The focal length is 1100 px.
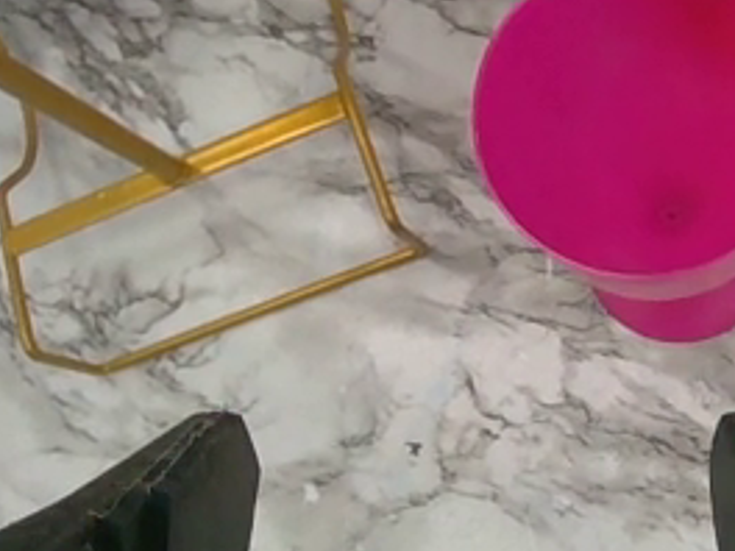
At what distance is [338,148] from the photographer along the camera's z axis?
0.465 m

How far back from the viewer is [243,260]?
47.1cm

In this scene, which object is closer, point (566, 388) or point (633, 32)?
point (633, 32)

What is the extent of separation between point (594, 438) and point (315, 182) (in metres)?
0.158

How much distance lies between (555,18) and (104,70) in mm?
283

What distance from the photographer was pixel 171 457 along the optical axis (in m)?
0.127

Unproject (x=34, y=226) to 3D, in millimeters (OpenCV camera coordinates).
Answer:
(-127, -19, 441)

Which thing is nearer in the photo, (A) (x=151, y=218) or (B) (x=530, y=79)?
(B) (x=530, y=79)

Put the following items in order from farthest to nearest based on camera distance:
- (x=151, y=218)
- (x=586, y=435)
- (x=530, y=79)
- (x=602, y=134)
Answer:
1. (x=151, y=218)
2. (x=586, y=435)
3. (x=602, y=134)
4. (x=530, y=79)

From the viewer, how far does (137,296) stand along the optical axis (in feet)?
1.589

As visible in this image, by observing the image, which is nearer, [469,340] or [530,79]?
[530,79]

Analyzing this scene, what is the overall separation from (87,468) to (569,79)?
28.4 cm

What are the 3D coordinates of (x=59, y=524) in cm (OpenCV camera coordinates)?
(-2.9, 2.3, 10.6)

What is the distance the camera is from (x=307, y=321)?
0.457 m

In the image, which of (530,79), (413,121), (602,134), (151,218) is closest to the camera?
(530,79)

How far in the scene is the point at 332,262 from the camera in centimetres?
45.7

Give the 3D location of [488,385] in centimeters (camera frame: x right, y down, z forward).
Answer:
(4.8, 4.3, 42.7)

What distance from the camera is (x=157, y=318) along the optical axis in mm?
480

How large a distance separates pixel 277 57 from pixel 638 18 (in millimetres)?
225

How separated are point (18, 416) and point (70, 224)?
10.5 centimetres

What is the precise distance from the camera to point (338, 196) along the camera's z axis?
461mm

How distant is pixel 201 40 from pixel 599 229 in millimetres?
229

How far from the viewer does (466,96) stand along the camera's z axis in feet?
1.477
